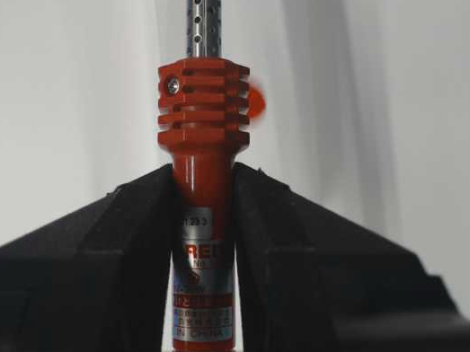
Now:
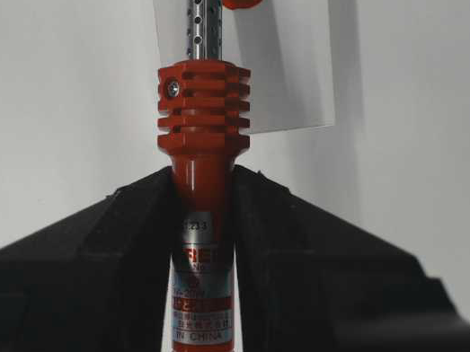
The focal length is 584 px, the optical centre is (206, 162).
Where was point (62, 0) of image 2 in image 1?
[90, 117]
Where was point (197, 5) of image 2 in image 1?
moved
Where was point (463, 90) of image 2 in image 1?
[441, 206]
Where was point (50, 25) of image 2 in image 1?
[78, 138]
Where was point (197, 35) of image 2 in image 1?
moved
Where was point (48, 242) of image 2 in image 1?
on the gripper
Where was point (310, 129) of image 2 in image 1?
hidden
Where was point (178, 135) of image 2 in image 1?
moved
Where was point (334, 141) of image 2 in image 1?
hidden
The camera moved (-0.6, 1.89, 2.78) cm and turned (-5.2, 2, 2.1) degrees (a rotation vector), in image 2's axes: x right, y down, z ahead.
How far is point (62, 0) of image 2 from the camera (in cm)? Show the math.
Match in image 1: (90, 117)
Lens distortion: small
Corrected for the turn = (90, 117) rotated by (5.2, -2, -2.1) degrees = (65, 67)
Parallax in y = 67 - 0 = 67 px
Pixels from centre = 67 - 162 = -95 px
Depth = (focal length * move down - pixels from centre * move ahead) / parallax = (584 * 1.89 - (-95) * 2.78) / 67 = (1103.76 - (-264.1)) / 67 = 1367.86 / 67 = 20.4 cm
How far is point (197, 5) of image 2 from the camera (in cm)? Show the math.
Match in image 1: it moved, so can't triangulate
Estimated depth: about 15.4 cm
